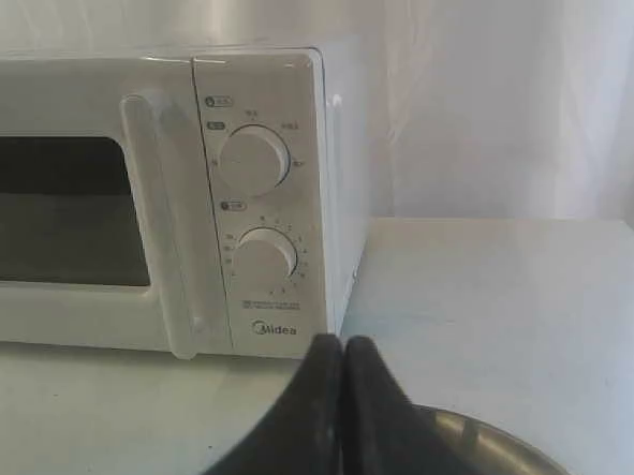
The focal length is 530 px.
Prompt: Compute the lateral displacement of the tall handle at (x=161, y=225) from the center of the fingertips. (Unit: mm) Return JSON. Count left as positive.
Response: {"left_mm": 123}

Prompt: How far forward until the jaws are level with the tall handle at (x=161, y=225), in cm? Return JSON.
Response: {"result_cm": 25.0}

